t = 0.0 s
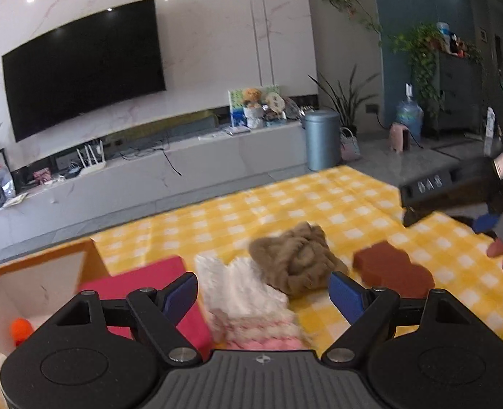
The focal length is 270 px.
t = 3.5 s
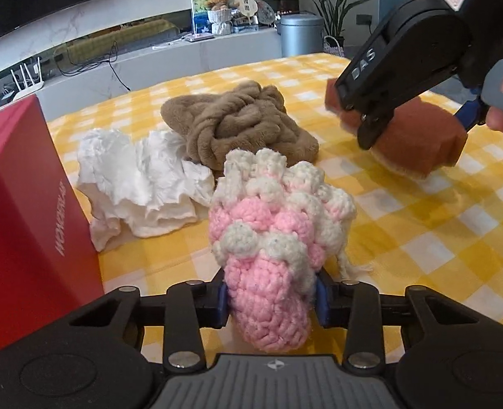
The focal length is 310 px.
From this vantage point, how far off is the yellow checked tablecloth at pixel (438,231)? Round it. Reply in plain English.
The depth is 0.2m.
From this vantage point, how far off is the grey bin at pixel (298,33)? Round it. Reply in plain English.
Depth: 1.4m.
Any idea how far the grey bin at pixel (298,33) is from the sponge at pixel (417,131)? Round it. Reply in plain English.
They're about 1.5m apart.
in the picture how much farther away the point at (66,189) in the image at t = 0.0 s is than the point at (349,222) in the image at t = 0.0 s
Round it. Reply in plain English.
1.0m more distance.
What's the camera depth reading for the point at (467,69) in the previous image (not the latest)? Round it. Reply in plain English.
About 2.0m.
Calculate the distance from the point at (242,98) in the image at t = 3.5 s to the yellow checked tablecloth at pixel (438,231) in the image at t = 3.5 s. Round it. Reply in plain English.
Close to 0.2m.
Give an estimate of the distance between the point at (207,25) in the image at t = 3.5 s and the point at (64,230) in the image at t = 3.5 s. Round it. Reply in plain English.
Around 1.8m, point to point.
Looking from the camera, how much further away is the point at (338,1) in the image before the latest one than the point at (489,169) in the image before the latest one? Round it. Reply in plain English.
Roughly 1.6m farther from the camera.
